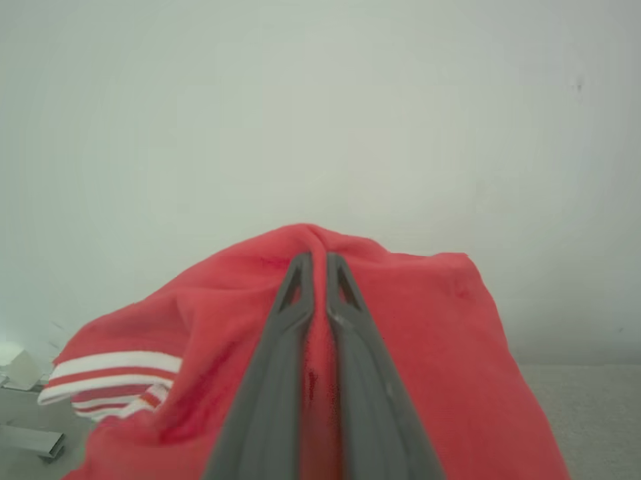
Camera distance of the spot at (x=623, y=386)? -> 0.280 meters
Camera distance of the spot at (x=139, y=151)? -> 0.405 meters
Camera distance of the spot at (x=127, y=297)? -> 0.527 meters
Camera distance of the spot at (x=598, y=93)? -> 0.321 meters
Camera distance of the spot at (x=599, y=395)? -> 0.274 meters
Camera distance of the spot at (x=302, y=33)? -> 0.328 meters
